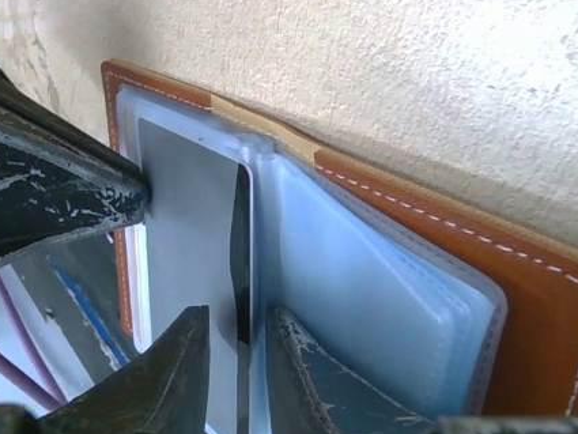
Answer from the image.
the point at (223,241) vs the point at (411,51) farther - the point at (223,241)
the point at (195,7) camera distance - 141 mm
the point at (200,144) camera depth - 141 mm
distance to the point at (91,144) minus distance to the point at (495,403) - 51 mm
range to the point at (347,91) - 113 mm
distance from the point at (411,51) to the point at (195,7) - 64 mm
